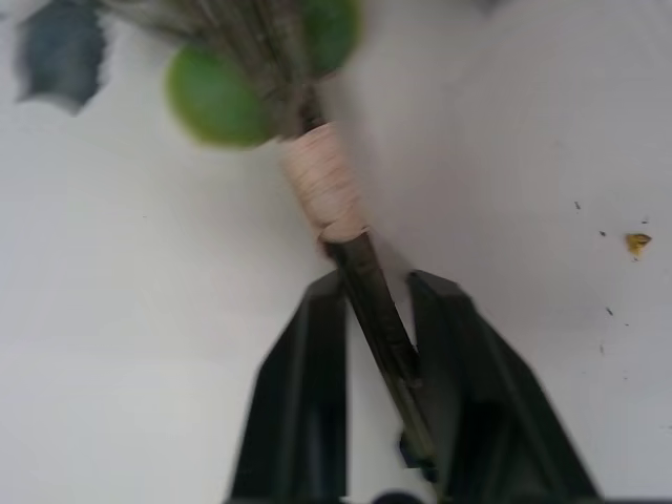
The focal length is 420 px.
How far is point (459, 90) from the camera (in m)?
0.105
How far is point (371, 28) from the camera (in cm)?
10.1
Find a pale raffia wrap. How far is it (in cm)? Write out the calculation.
Position in the image: (318, 173)
Edge pixels: (304, 136), (345, 240)
Size in pixels = √((345 − 304)² + (240 − 136)²) = 112 px
Actual size ≈ 2.4 cm
Depth = focal length × actual size / size in pixels = 420 × 2.4 / 112 = 9.0 cm
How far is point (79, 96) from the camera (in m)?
0.109
